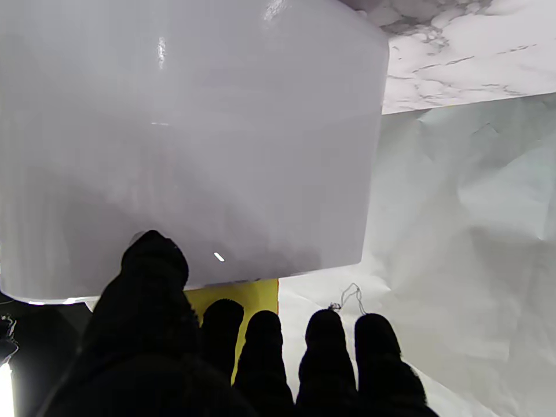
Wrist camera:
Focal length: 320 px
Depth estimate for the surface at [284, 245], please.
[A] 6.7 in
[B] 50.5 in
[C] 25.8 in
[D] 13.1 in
A
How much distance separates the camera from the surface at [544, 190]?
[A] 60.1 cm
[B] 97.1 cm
A
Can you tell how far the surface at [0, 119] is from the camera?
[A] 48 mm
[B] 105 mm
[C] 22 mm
B
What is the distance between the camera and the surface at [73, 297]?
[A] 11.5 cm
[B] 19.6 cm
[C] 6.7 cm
A
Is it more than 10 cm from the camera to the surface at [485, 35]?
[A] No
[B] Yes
B
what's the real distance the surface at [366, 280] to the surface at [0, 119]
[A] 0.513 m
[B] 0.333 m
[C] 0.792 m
C
